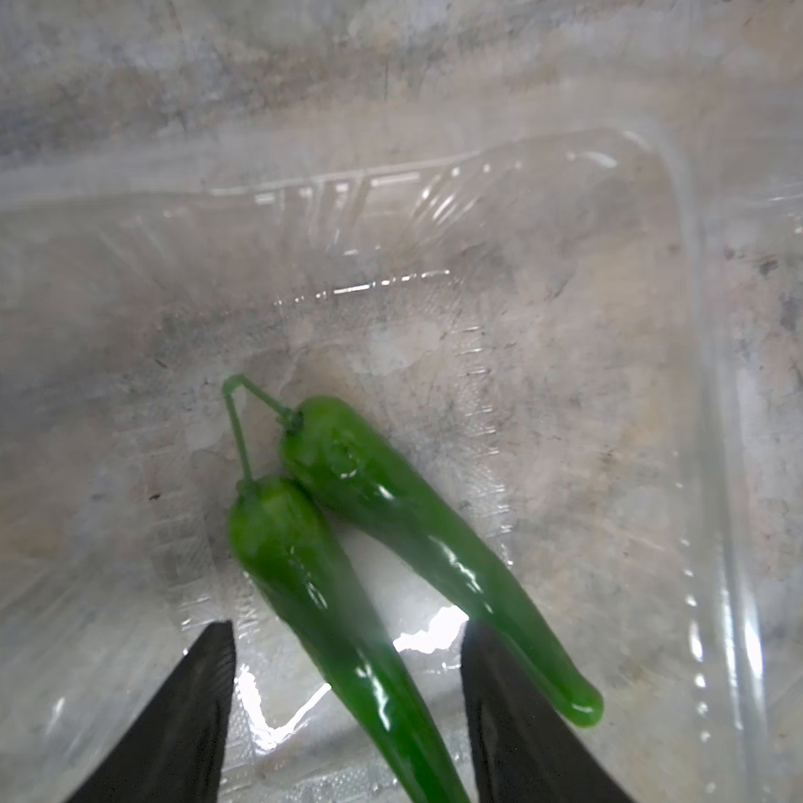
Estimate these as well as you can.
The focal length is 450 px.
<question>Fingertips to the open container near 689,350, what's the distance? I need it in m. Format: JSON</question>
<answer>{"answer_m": 0.133}</answer>
